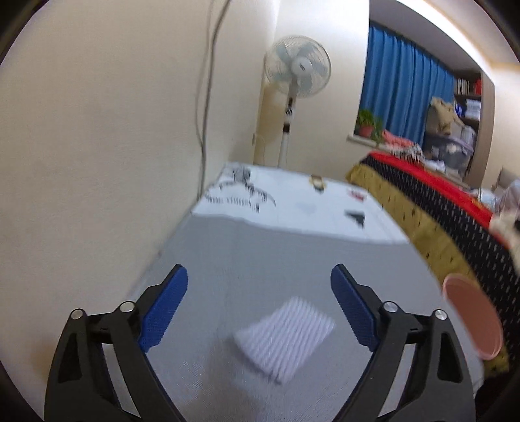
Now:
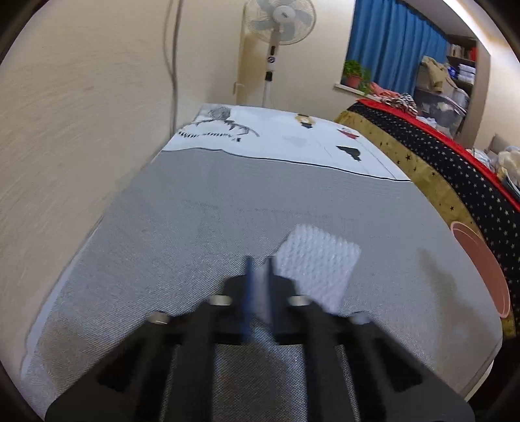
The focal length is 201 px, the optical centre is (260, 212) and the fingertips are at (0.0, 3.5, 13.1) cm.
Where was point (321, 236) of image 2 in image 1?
[308, 308]
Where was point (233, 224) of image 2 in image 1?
[249, 292]
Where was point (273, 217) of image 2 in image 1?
[281, 285]
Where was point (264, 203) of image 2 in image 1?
[275, 274]
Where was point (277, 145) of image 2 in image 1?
[291, 214]
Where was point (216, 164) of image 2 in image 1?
[237, 234]
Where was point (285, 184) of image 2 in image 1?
[294, 256]
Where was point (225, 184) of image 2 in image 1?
[245, 255]
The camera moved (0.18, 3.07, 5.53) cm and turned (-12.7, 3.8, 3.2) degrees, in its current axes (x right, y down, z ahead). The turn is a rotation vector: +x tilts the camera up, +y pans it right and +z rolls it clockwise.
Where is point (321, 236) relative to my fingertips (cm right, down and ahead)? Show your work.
Match in image 1: (308, 308)
Lens distortion: too large to triangulate
Depth ~ 17.6 cm
Right of the camera ~ 5.6 cm
Down from the camera ~ 2.2 cm
From the fingertips = (right, down, depth) - fingertips = (5.6, 2.2, 17.6) - (0.0, 3.5, 13.1) = (5.6, -1.3, 4.5) cm
Would the fingertips close on that exact spot? no
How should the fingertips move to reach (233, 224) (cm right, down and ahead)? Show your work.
Match in image 1: (249, 292)
Lens distortion: too large to triangulate
Depth ~ 17.3 cm
Right of the camera = (x - centre x) * depth / focal length = (233 - 260) * 17.3 / 201 = -2.3 cm
Down from the camera = (y - centre y) * depth / focal length = (224 - 212) * 17.3 / 201 = 1.0 cm
From the fingertips = (right, down, depth) - fingertips = (-2.3, 1.0, 17.3) - (0.0, 3.5, 13.1) = (-2.3, -2.5, 4.2) cm
Would the fingertips close on that exact spot? no
